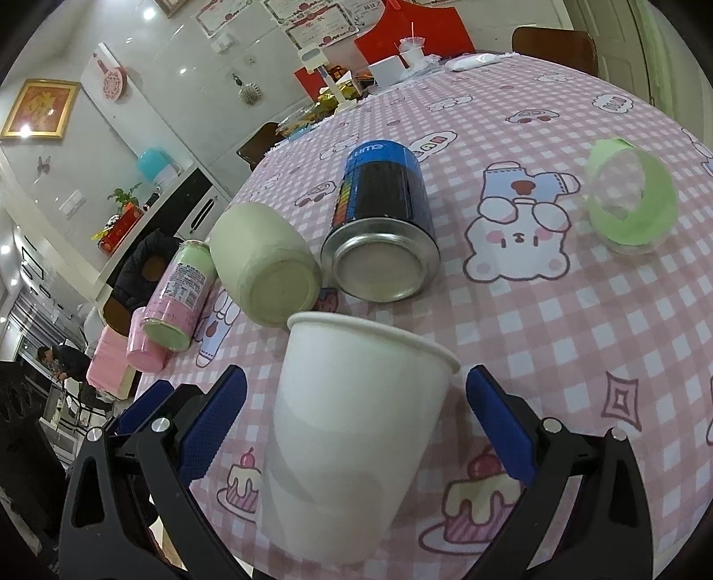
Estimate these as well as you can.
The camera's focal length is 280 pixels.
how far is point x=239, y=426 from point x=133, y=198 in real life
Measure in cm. 147.3 centimeters.
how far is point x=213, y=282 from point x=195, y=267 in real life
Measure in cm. 4.1 centimeters.
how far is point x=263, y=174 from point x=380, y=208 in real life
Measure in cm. 57.6 centimeters.
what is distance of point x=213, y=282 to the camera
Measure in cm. 33.3 centimeters.
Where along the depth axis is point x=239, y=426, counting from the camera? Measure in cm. 17.1 centimeters.
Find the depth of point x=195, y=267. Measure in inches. 11.6 inches.
